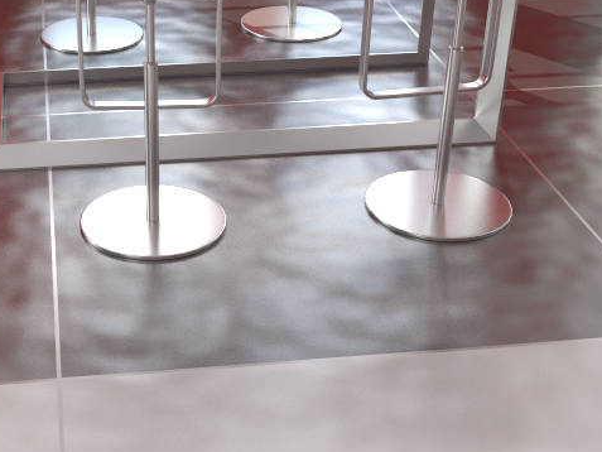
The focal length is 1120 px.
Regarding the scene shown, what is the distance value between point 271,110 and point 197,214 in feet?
2.63

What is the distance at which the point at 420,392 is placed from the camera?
8.43 feet

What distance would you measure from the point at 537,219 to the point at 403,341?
767mm

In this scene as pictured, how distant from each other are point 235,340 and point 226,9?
2432mm

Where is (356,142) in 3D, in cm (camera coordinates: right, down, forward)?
(18, -27, 364)

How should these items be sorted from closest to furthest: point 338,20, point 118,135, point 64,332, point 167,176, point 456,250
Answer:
1. point 64,332
2. point 456,250
3. point 167,176
4. point 118,135
5. point 338,20

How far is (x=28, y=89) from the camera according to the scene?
3966mm

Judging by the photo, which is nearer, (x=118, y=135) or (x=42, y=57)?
(x=118, y=135)

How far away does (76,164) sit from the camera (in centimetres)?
344

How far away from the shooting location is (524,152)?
145 inches

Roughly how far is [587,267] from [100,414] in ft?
4.57

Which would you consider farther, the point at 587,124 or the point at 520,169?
the point at 587,124

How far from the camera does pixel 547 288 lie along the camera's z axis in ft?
9.77

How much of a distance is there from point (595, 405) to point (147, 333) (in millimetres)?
1028

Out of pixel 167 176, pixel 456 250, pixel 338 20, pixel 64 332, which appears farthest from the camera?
pixel 338 20

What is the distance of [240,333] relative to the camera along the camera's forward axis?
2.72 meters

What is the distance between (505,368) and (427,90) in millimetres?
988

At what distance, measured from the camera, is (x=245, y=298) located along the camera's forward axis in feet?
9.37

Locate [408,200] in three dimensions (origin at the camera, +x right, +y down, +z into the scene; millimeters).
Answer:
(310, -77, 3335)

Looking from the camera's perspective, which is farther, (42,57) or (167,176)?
(42,57)

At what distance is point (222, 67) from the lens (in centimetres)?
414

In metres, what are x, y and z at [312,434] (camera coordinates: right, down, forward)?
(0.02, 0.44, 2.41)

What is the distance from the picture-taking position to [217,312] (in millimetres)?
2793
